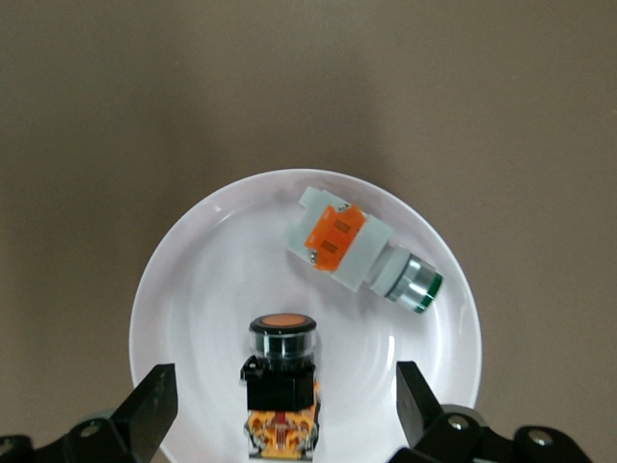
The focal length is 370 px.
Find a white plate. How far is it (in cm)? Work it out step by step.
Location: (222, 270)
Edge pixels: (132, 316), (476, 316)
Span in the image = 476 - 132 = 344 px
Physical span ≈ 18.2 cm
Distance from the camera = focal length * physical span / span in the image = 370 * 18.2 / 344 = 19.6 cm
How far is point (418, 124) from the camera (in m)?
0.21
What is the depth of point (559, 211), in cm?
20.1
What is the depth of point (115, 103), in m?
0.23
